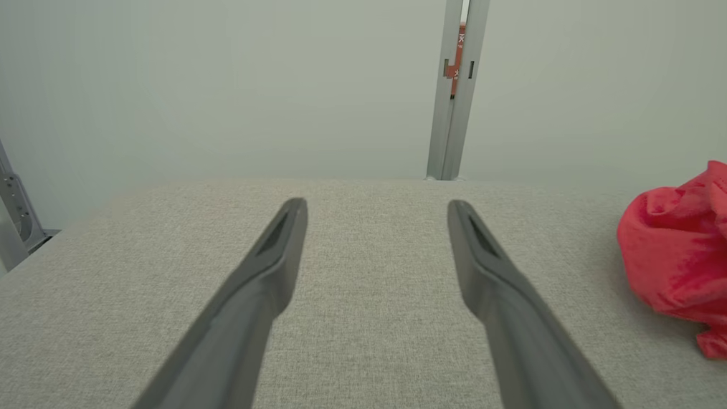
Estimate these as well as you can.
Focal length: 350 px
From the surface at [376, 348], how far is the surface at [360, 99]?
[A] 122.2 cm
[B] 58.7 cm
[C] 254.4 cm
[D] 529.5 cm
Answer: [B]
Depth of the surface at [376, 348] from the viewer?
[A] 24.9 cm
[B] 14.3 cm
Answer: [A]
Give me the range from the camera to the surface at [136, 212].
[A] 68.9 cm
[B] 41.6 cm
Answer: [B]
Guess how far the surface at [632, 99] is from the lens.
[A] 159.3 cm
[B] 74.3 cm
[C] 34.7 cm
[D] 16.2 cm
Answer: [B]
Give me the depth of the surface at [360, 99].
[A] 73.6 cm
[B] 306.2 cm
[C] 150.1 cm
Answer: [A]
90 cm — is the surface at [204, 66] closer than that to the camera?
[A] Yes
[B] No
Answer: [A]
